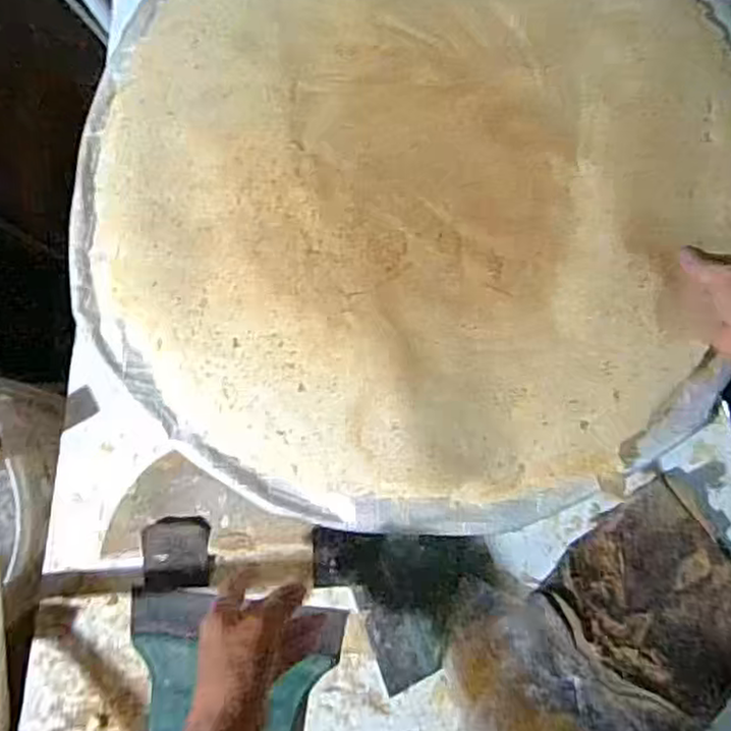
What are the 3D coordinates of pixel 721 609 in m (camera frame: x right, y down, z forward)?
(0.322, 0.217, 0.625)

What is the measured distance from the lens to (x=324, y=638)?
659mm

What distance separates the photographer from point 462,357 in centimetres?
62.1

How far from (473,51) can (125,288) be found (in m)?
0.410

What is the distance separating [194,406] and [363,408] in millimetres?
159

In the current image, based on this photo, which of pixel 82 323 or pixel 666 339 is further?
pixel 82 323

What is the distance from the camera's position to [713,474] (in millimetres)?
655

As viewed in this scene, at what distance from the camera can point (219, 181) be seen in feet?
2.106

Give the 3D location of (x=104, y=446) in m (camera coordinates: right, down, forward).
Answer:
(-0.255, 0.076, 0.685)

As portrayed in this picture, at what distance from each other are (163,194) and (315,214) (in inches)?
5.87

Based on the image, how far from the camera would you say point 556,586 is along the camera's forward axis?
0.622m

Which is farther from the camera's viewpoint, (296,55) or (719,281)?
(296,55)

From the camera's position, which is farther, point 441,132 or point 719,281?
point 441,132

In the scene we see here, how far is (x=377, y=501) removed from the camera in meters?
0.627

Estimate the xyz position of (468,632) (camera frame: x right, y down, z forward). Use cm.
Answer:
(9.5, 23.9, 63.7)

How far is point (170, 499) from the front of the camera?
66.7cm

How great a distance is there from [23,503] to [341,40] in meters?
0.545

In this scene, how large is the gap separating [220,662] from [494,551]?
0.281 m

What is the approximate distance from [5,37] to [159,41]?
52.5cm

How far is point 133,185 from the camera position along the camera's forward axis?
25.69 inches

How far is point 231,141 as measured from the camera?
642mm
